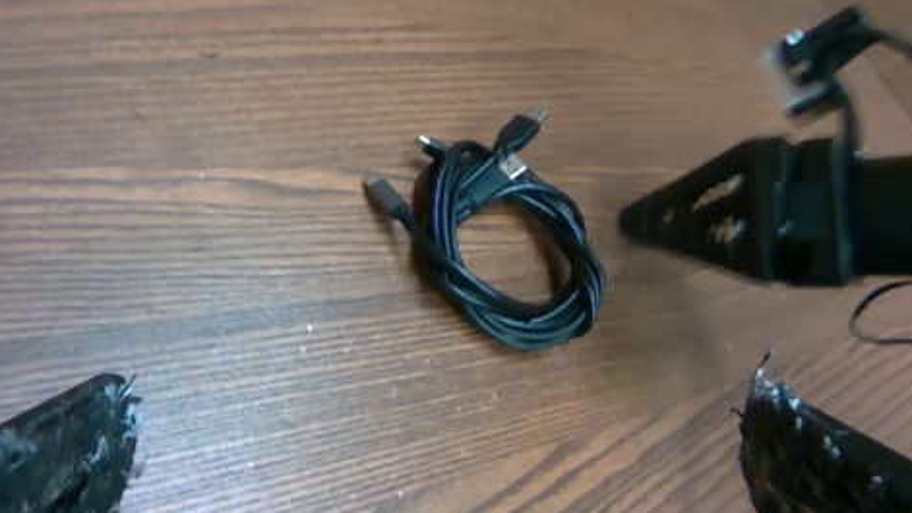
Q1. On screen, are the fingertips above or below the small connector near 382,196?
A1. below

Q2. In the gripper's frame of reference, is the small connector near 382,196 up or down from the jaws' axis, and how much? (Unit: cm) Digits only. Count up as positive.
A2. -7.9

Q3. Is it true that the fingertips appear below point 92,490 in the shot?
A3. no

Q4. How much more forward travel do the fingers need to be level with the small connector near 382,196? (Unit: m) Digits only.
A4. 0.231

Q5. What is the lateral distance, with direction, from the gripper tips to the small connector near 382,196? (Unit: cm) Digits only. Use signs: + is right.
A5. -3.4

